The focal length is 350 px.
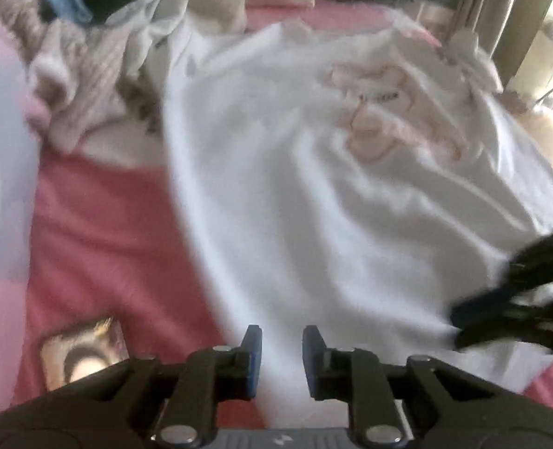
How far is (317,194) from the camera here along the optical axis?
311 mm

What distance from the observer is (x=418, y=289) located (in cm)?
26.4

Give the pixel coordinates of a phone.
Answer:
(86, 353)

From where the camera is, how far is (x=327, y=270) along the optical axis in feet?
0.883

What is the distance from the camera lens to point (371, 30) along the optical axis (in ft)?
1.748

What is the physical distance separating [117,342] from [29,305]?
89mm

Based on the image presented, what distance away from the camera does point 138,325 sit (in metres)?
0.227

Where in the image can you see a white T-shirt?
[325, 195]

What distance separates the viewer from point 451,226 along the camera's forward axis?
0.300m

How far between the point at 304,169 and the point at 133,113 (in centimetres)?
20.4

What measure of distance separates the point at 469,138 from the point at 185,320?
38.9 cm

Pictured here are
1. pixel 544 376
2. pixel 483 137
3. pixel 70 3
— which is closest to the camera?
pixel 544 376

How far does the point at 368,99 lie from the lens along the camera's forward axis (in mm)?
403

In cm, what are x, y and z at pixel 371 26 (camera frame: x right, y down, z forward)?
(17.9, -38.3, 56.9)

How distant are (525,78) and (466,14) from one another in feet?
2.048

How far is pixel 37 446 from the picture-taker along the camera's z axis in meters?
0.045

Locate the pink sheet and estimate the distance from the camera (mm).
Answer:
(102,232), 265 mm

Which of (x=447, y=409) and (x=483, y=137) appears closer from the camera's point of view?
(x=447, y=409)

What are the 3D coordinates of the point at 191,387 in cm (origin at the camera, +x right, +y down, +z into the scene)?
(-2.1, 3.9, 7.6)

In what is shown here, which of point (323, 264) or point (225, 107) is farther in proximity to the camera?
point (225, 107)
